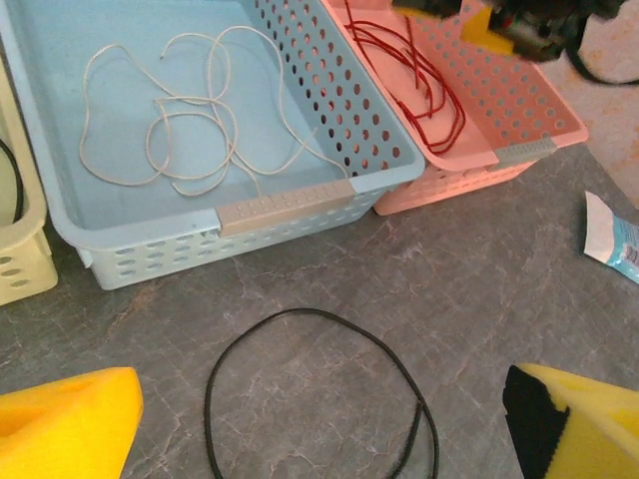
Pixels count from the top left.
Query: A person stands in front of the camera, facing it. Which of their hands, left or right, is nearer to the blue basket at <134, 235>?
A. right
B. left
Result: A
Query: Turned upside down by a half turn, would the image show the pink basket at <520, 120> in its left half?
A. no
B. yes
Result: B
